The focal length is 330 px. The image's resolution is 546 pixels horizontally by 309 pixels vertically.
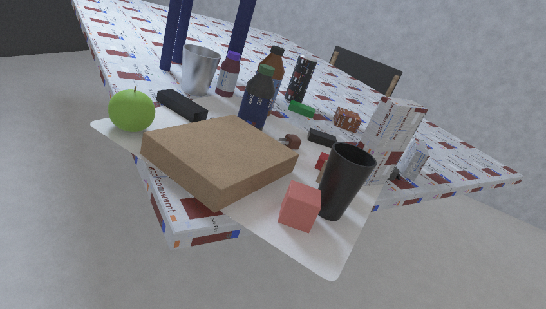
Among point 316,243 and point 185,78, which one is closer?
point 316,243

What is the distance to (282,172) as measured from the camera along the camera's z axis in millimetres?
554

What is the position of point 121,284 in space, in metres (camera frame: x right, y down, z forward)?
(-0.535, 0.460, 1.168)

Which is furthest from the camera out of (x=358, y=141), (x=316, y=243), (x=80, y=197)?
(x=80, y=197)

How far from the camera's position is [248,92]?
64.3 centimetres

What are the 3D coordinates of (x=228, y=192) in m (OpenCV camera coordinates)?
(-0.058, 0.049, 0.433)

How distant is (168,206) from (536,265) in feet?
8.859

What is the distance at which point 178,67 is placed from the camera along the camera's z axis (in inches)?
35.36

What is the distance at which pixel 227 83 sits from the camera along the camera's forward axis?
794 mm

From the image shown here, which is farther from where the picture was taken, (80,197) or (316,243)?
(80,197)

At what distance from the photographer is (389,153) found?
2.011ft

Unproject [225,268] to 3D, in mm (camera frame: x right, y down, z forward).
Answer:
(-199, 472, 1375)

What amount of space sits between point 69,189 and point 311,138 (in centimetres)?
125.6

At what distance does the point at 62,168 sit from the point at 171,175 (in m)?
1.410

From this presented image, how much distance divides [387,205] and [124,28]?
955mm

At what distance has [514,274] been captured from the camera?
2032mm

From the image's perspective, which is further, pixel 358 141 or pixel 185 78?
pixel 358 141

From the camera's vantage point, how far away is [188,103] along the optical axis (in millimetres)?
654

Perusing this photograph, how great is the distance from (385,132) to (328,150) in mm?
178

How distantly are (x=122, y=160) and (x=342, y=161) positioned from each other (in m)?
1.608

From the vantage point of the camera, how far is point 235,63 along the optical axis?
781mm

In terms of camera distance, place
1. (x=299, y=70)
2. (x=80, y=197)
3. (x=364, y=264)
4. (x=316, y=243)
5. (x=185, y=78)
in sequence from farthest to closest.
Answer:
(x=364, y=264), (x=80, y=197), (x=299, y=70), (x=185, y=78), (x=316, y=243)

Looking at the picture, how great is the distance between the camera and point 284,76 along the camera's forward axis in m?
1.184
